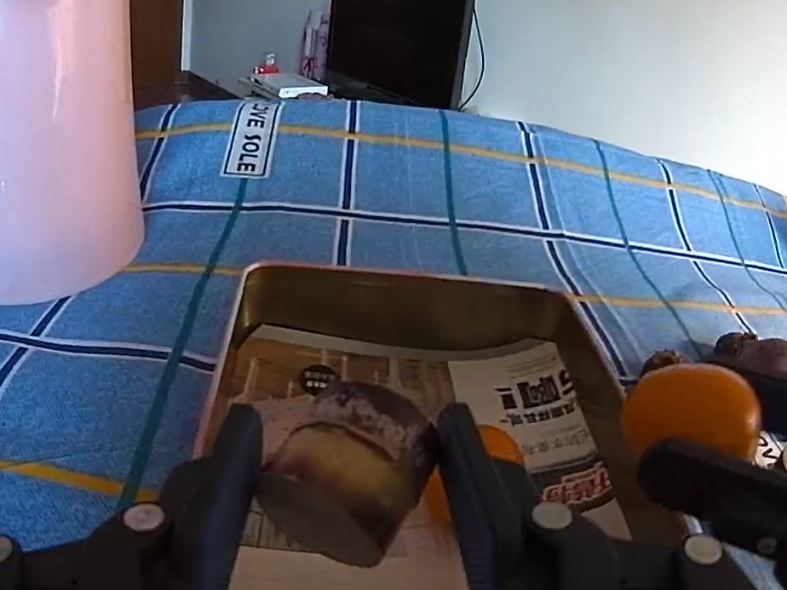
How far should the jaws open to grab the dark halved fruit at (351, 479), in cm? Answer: roughly 2.9cm
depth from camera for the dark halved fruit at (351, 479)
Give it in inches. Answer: It's roughly 3.7in from the lens.
